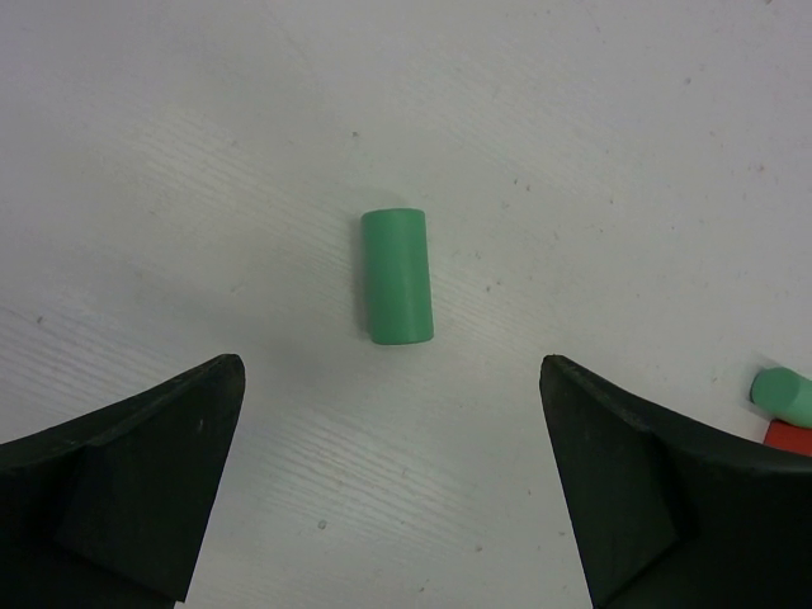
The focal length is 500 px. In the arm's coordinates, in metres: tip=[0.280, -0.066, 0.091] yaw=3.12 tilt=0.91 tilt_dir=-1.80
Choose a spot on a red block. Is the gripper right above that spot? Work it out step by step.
Red block: at (784, 437)
Spot straight below the gripper: (344, 366)
Gap right in the picture ≈ 0.277 m
Gap up in the picture ≈ -0.048 m
Picture right, in the arm's axes = (cos(yaw), sin(yaw)) = (cos(3.12), sin(3.12)) = (-1.000, 0.022)
Picture up, in the arm's axes = (-sin(yaw), cos(yaw)) = (-0.022, -1.000)
Move = gap right · picture right + gap up · picture up = 0.277 · (-1.000, 0.022) + (-0.048) · (-0.022, -1.000) = (-0.276, 0.054) m
Goal = tip + move = (0.280, -0.066) + (-0.276, 0.054) = (0.004, -0.012) m
Distance to move = √((-0.276)² + 0.054²) = 0.281 m
Lined up (within 0.02 m)? 0.281 ≥ 0.02, so no
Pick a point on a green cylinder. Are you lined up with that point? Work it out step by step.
Green cylinder: at (396, 248)
Spot straight below the gripper: (344, 366)
Gap right in the picture ≈ 0.018 m
Gap up in the picture ≈ 0.053 m
Picture right, in the arm's axes = (cos(yaw), sin(yaw)) = (cos(3.12), sin(3.12)) = (-1.000, 0.022)
Picture up, in the arm's axes = (-sin(yaw), cos(yaw)) = (-0.022, -1.000)
Move = gap right · picture right + gap up · picture up = 0.018 · (-1.000, 0.022) + 0.053 · (-0.022, -1.000) = (-0.019, -0.053) m
Goal = tip + move = (0.280, -0.066) + (-0.019, -0.053) = (0.261, -0.119) m
Distance to move = √((-0.019)² + (-0.053)²) = 0.056 m
Lined up (within 0.02 m)? 0.056 ≥ 0.02, so no
